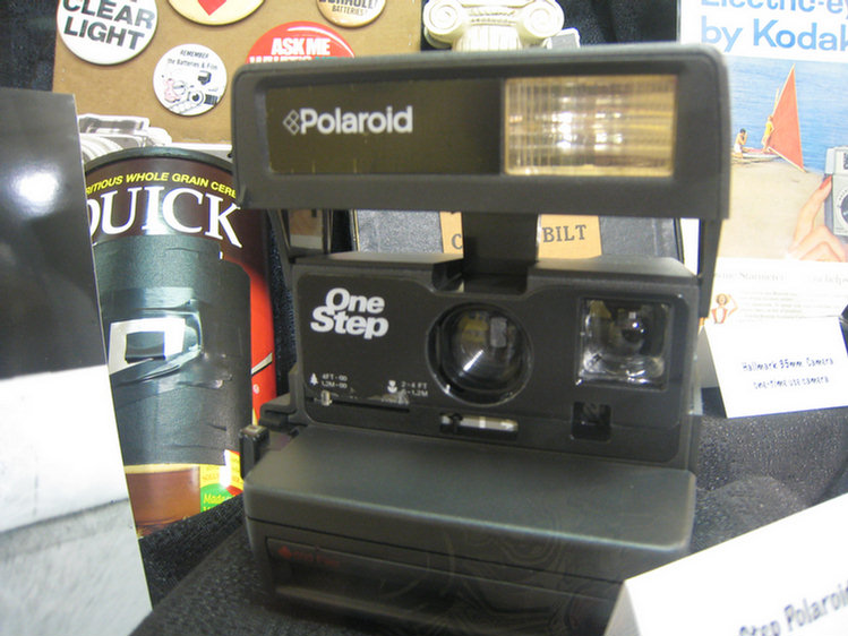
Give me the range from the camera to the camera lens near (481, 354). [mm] 259
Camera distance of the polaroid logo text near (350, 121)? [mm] 222
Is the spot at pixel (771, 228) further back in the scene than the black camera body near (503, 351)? yes
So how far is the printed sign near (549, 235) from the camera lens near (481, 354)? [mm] 138
